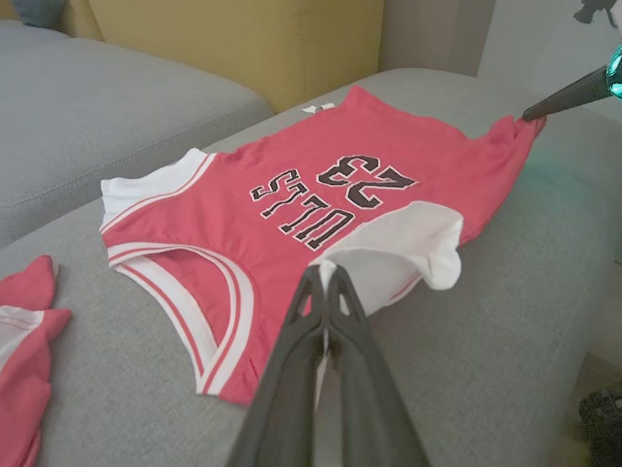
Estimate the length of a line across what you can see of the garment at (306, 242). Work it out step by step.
Physical span ~ 37.0 cm
Edges: (156, 299), (524, 161)
Apparent span = sqrt((524 - 156)**2 + (299 - 161)**2) = 393 px
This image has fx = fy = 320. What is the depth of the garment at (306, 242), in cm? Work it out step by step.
Distance = focal length * physical span / apparent span = 320 * 37.0 / 393 = 30.1 cm
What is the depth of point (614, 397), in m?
0.43
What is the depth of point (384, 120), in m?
0.46
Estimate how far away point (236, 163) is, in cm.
38.7
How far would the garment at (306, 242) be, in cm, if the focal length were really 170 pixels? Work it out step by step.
Distance = focal length * physical span / apparent span = 170 * 37.0 / 393 = 16.0 cm
